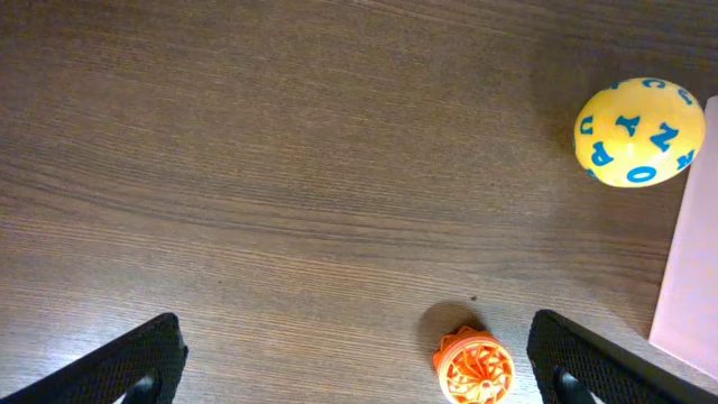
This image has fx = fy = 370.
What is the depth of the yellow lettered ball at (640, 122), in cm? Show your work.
True size ≈ 6.3 cm
Endpoints: (640, 77), (640, 185)
Apparent size = 185 - 77 = 108 px
Distance = focal length * true size / apparent size = 370 * 6.3 / 108 = 21.6 cm
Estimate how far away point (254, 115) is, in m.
0.252
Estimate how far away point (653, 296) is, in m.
0.271
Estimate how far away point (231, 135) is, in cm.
25.2
